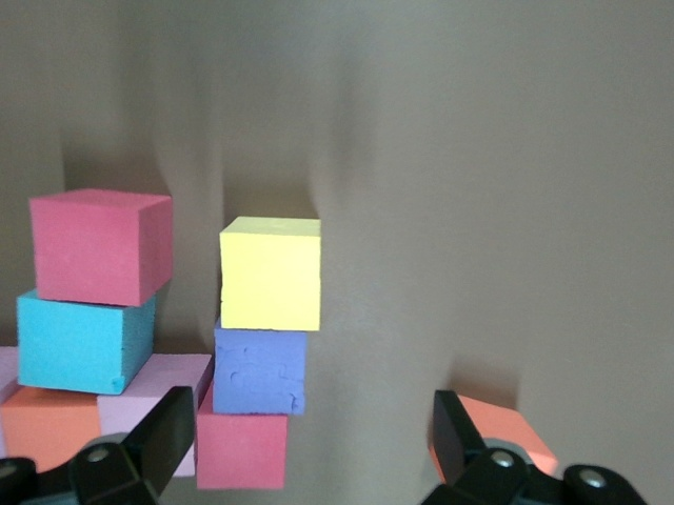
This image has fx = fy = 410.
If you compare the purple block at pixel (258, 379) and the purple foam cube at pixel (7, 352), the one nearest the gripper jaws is the purple block.
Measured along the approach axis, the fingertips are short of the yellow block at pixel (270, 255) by seven centimetres.
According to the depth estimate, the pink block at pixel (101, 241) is twenty-three centimetres from the camera.
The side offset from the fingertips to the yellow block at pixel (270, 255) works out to three centimetres left.
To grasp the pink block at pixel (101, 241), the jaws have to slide left.
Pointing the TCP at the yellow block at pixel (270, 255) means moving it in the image up.
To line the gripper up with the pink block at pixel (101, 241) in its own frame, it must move six centimetres up.
